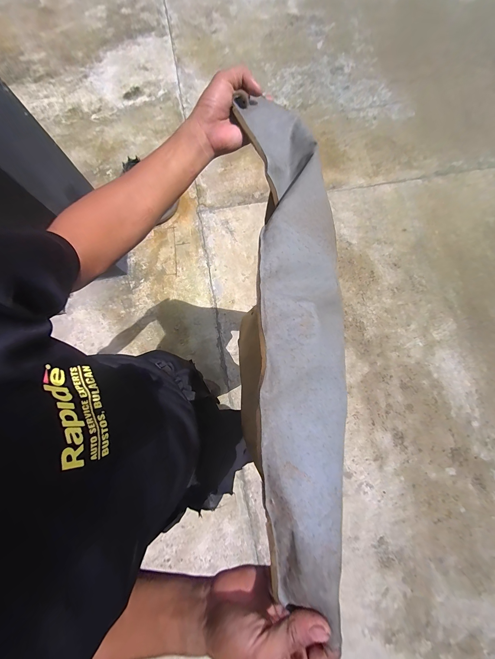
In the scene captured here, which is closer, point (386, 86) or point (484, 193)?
point (484, 193)

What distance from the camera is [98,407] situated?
0.25m

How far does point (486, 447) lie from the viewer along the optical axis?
53.44 inches

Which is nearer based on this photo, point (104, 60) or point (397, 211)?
point (397, 211)

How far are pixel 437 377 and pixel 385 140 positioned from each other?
1.66 metres

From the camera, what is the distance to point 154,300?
5.090 ft

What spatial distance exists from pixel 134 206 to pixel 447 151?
2.32 m

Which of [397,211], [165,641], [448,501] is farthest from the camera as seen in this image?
[397,211]

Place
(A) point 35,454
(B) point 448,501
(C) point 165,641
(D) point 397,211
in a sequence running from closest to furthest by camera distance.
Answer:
(A) point 35,454 → (C) point 165,641 → (B) point 448,501 → (D) point 397,211

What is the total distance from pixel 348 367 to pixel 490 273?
1055 mm

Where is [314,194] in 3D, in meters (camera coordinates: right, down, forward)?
(0.091, -0.185, 0.346)

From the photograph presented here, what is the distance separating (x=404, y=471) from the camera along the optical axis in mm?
1346

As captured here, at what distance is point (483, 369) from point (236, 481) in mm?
1560

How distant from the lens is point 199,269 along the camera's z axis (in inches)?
62.17

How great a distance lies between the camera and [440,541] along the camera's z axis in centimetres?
127.2

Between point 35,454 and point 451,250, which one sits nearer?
point 35,454

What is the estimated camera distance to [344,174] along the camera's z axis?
1724mm

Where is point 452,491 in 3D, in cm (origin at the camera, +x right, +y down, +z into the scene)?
(106.5, 84.2, 130.8)

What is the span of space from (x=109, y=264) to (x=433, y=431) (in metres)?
1.71

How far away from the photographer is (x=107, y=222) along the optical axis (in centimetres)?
36.2

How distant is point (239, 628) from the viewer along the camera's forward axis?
24.0 centimetres

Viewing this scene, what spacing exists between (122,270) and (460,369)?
2037mm

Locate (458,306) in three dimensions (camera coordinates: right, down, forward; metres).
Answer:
(1.271, -0.140, 1.520)
